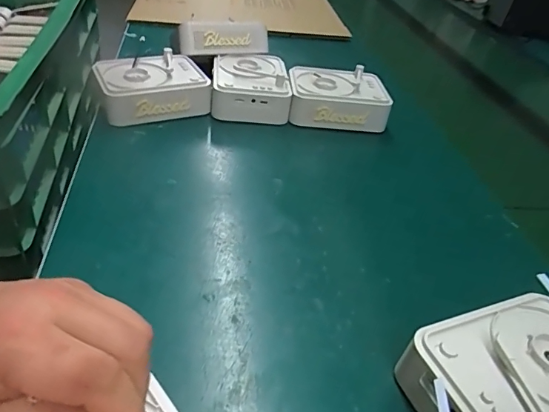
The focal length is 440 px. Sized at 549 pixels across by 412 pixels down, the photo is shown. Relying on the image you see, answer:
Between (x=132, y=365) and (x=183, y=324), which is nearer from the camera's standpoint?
(x=132, y=365)

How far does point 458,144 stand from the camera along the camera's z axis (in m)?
0.618

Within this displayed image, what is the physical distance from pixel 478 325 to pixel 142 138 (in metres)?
0.388

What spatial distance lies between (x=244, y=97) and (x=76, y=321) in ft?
1.245

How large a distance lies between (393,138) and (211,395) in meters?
0.415

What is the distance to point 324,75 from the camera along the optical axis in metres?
0.578

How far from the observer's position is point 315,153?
513mm

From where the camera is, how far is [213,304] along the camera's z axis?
0.325 metres

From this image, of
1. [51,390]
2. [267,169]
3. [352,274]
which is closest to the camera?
[51,390]

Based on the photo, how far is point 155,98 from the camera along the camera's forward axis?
499mm

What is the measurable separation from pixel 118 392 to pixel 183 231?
8.22 inches

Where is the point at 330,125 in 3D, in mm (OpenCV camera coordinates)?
(71, -102, 552)

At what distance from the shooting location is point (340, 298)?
13.62 inches

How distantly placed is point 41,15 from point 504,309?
880mm

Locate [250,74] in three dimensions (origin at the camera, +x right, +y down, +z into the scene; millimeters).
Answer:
(-30, -167, 551)

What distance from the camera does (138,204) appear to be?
40.8 centimetres

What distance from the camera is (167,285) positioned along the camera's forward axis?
13.00 inches

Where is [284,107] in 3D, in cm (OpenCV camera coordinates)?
(1.2, -12.2, 53.6)

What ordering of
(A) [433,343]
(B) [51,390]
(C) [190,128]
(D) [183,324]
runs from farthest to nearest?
1. (C) [190,128]
2. (D) [183,324]
3. (A) [433,343]
4. (B) [51,390]

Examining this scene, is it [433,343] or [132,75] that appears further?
[132,75]

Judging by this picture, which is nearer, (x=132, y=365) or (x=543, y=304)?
(x=132, y=365)

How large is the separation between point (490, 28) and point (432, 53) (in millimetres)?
164

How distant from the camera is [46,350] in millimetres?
174
